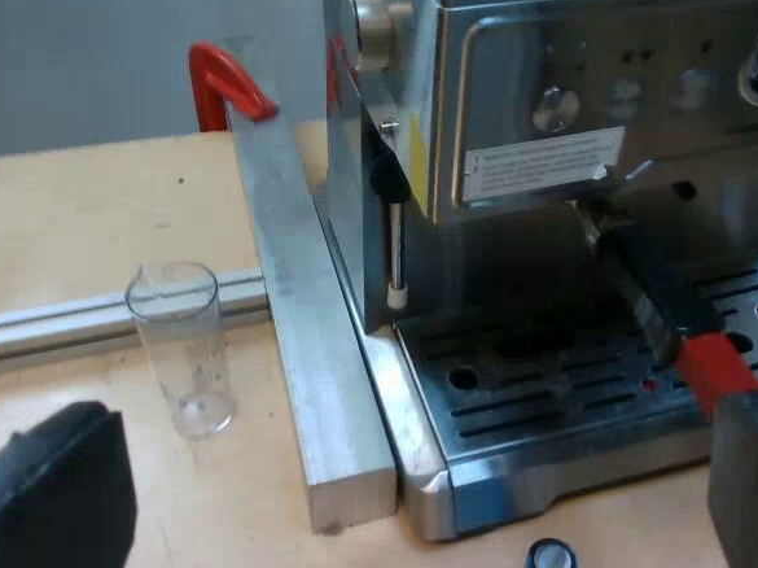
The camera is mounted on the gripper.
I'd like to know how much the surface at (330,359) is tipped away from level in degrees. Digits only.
0
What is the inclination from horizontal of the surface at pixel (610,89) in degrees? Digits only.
89
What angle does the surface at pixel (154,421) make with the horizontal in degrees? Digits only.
0
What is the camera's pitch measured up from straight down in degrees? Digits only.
47
